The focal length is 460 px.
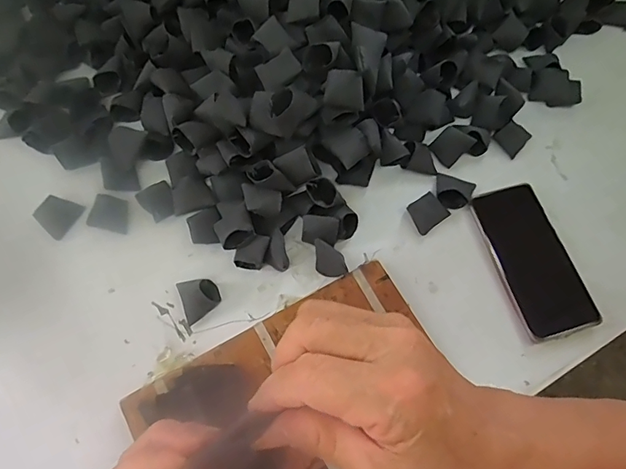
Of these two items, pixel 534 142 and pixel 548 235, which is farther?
pixel 534 142

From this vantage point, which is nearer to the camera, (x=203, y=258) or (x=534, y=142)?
(x=203, y=258)

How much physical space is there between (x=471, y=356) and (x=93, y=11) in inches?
22.77

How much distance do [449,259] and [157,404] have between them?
12.28 inches

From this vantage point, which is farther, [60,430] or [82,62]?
[82,62]

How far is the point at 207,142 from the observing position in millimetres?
479

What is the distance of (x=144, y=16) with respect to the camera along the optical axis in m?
0.522

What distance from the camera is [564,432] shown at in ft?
0.717

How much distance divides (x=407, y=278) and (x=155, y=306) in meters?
0.255

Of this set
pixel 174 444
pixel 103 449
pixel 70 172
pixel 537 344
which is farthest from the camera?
pixel 70 172

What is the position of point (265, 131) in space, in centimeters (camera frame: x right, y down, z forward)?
(-4.7, -10.2, 45.0)

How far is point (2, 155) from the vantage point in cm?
50.4

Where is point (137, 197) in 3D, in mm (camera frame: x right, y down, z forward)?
(-188, -39, 487)

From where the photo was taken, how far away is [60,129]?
1.678 ft

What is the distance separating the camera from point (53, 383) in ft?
1.384

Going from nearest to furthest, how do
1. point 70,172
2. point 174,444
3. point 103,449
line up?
point 174,444 < point 103,449 < point 70,172

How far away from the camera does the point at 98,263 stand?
0.466 metres

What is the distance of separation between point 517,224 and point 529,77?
193mm

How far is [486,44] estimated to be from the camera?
1.832 feet

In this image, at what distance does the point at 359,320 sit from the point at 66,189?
41.8 centimetres

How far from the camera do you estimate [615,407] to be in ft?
0.842

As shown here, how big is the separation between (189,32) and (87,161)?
18.3cm

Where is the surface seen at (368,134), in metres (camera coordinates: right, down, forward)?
(0.057, -0.104, 0.471)
